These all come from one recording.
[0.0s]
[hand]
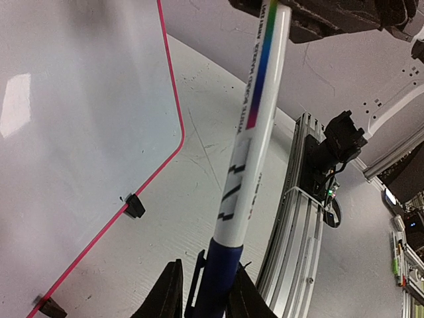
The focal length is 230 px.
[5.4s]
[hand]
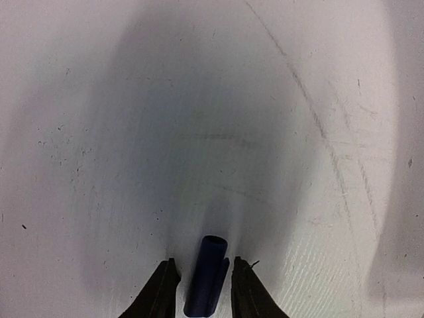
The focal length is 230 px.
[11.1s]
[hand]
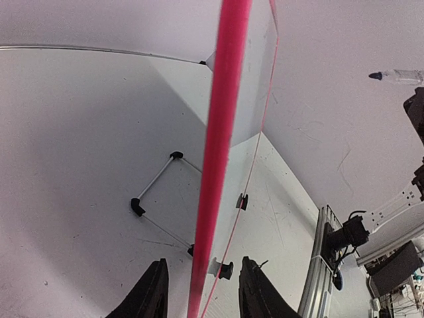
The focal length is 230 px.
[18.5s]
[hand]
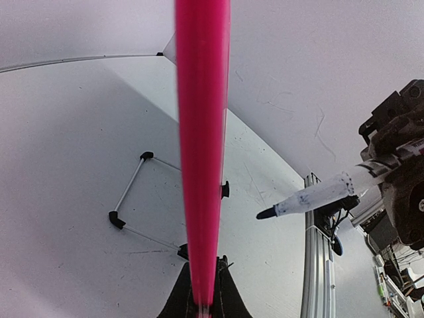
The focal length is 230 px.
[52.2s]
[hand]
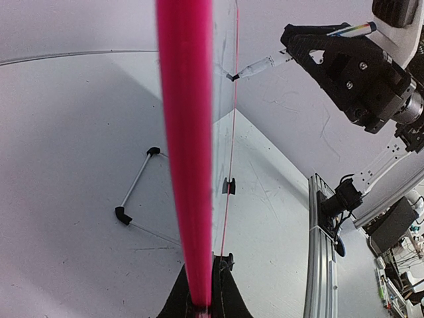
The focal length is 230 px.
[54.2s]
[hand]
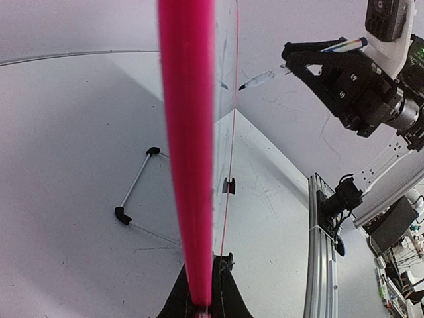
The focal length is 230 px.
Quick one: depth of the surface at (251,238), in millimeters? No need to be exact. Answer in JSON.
{"answer_mm": 381}
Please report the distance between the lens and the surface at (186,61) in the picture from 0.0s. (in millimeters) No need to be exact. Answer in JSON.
{"answer_mm": 540}
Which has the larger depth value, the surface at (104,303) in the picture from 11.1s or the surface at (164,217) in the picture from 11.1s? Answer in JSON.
{"answer": "surface at (164,217) in the picture from 11.1s"}
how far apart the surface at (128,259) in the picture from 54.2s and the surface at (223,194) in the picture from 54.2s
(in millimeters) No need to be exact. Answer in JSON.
{"answer_mm": 229}
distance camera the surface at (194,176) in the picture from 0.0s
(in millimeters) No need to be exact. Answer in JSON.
{"answer_mm": 354}
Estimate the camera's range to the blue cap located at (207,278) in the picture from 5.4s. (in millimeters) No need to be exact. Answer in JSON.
{"answer_mm": 91}
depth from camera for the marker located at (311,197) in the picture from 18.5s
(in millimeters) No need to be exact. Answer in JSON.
{"answer_mm": 68}
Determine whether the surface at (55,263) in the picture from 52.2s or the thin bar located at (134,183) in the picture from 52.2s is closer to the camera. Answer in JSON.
{"answer": "surface at (55,263) in the picture from 52.2s"}
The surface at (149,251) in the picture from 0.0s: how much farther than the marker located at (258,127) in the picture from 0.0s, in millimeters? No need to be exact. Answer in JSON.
{"answer_mm": 195}
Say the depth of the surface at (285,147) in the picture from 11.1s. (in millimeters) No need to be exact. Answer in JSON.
{"answer_mm": 801}
